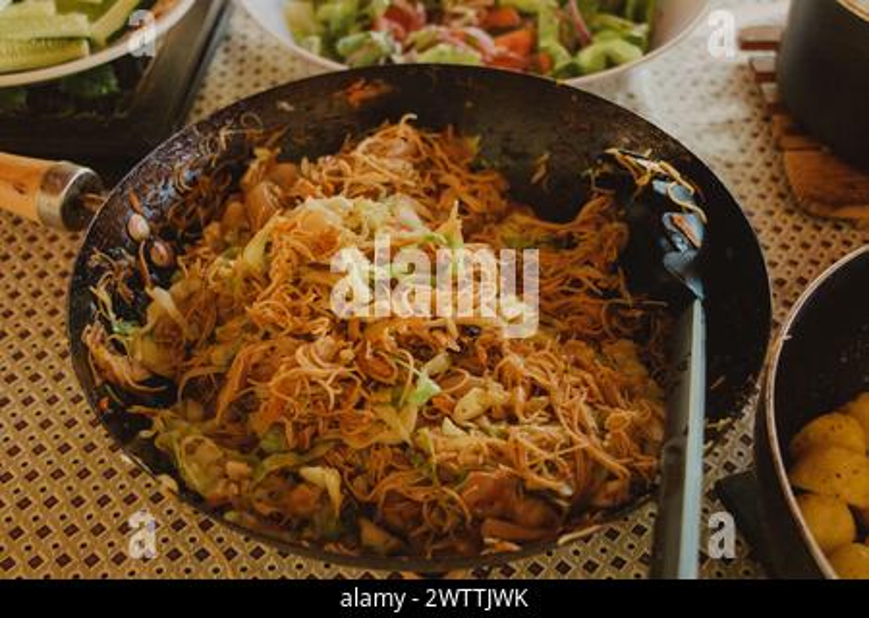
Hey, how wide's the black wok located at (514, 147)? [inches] around 13.4 inches
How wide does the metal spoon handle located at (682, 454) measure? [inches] around 0.6 inches
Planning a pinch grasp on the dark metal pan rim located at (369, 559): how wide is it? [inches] around 10.8 inches
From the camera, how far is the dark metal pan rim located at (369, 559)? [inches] around 21.0 inches
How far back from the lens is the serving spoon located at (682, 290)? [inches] around 24.7 inches
